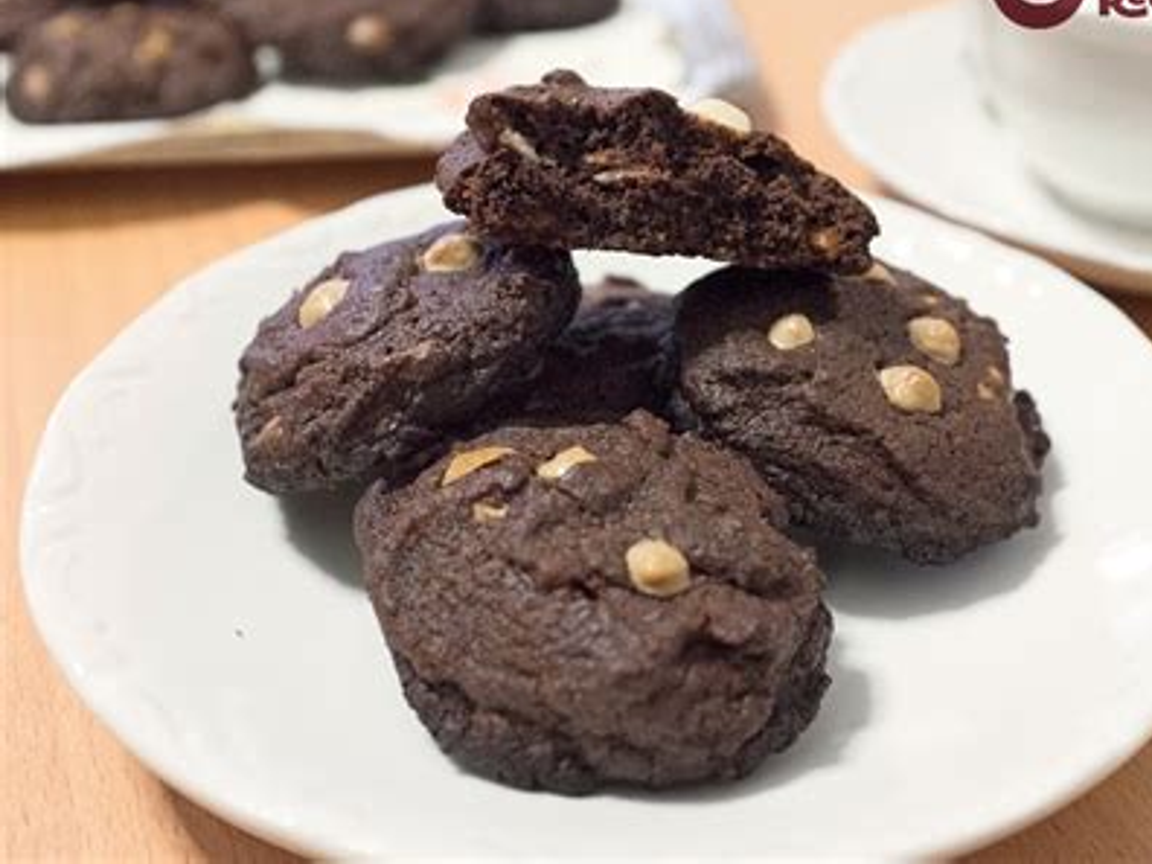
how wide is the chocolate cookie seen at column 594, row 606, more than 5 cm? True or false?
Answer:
true
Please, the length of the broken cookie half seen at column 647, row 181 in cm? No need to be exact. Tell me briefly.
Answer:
7 cm or so.
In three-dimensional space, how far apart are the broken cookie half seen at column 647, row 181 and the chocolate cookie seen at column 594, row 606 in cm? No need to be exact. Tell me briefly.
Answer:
I'd say 7 cm.
